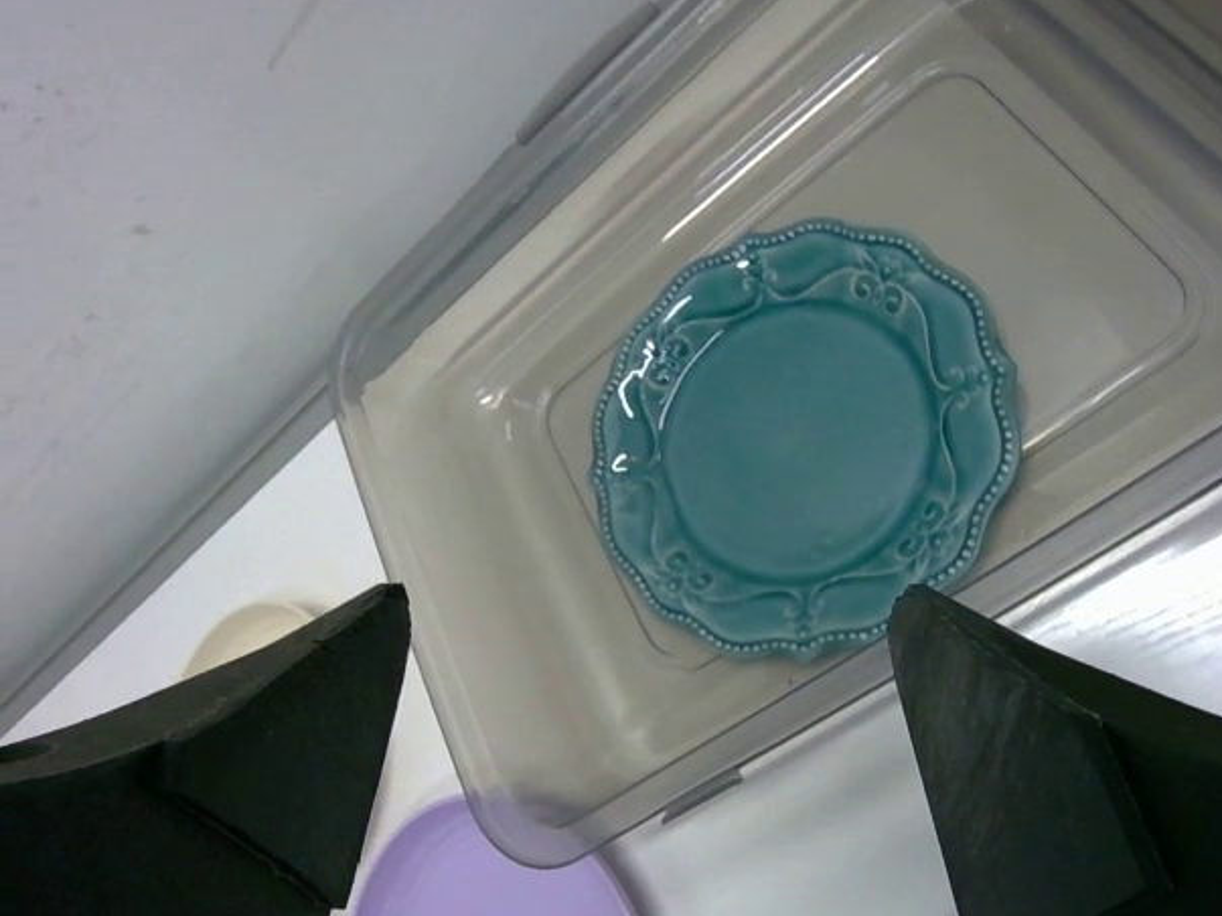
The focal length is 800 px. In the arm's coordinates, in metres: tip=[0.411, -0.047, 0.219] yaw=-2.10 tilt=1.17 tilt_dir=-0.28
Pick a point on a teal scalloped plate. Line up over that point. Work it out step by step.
Teal scalloped plate: pixel (807, 446)
Where the gripper would land: (925, 651)
Gap right in the picture ≈ -0.043 m
Gap up in the picture ≈ 0.095 m
Picture right, in the arm's axes = (cos(yaw), sin(yaw)) = (cos(-2.10), sin(-2.10)) = (-0.505, -0.863)
Picture up, in the arm's axes = (-sin(yaw), cos(yaw)) = (0.863, -0.505)
Move = gap right × picture right + gap up × picture up = -0.043 × (-0.505, -0.863) + 0.095 × (0.863, -0.505) = (0.104, -0.011) m
New position = tip + move = (0.411, -0.047) + (0.104, -0.011) = (0.515, -0.058) m
Distance to move = √(0.104² + (-0.011)²) = 0.105 m
Already lined up (within 0.02 m)? 0.105 ≥ 0.02, so no
